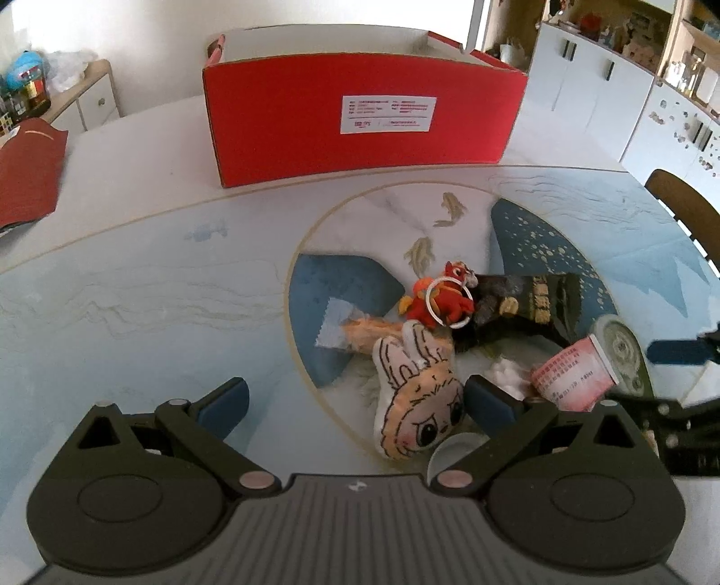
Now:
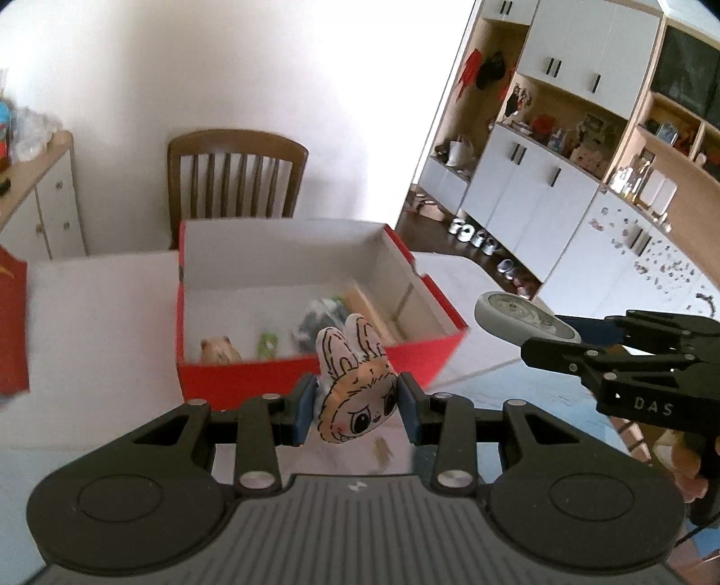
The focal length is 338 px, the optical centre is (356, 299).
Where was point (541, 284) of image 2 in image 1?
hidden
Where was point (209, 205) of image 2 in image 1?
hidden
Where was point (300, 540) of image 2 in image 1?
on the gripper
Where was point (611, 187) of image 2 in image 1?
[666, 80]
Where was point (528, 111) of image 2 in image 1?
[573, 11]
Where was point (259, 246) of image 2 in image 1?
[302, 50]
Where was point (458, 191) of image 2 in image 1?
hidden
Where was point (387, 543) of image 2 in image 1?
on the gripper
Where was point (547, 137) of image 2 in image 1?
[596, 35]
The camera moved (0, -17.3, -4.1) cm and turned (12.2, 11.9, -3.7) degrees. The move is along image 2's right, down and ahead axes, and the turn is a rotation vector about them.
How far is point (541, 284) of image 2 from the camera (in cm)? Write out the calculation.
Same point in image 1: hidden, so can't triangulate
Depth ~ 208.8 cm
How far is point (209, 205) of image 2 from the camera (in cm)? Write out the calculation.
Same point in image 1: hidden, so can't triangulate
Depth ~ 103.8 cm
